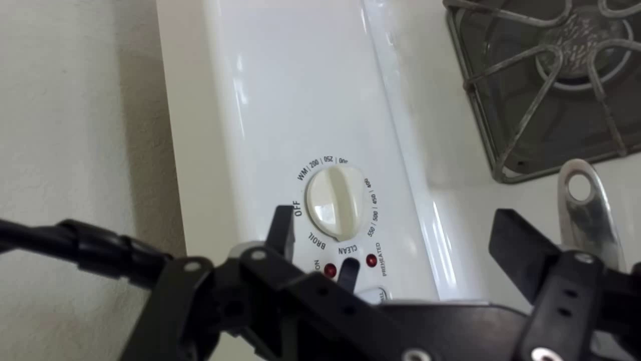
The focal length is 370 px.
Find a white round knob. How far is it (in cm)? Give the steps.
Location: (337, 187)
Edges: (331, 236), (338, 165)
Apparent span = sqrt((338 - 331)^2 + (236 - 165)^2) = 71 px
True span: about 5.2 cm
Depth = focal length * true span / apparent span = 370 * 5.2 / 71 = 27.1 cm
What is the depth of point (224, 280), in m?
0.111
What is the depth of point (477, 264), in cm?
39.9
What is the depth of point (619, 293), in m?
0.110
